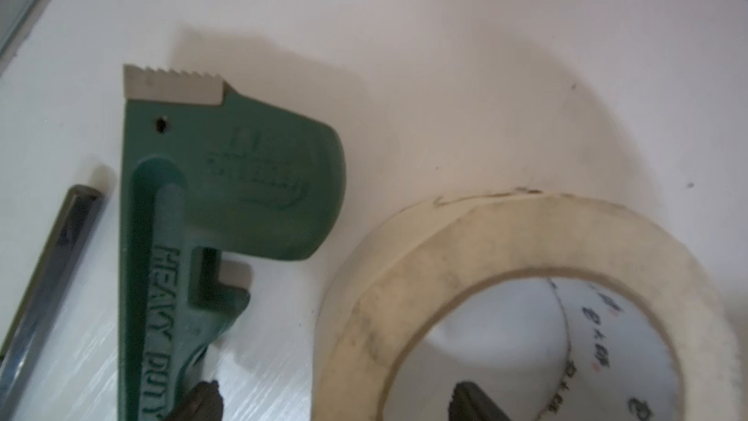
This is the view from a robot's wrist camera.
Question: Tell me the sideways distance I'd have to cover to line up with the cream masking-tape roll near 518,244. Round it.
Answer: 4 cm to the right.

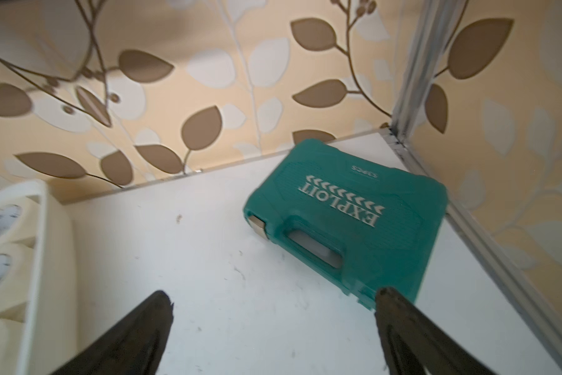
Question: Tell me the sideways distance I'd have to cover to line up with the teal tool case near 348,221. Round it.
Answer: 10 cm to the right.

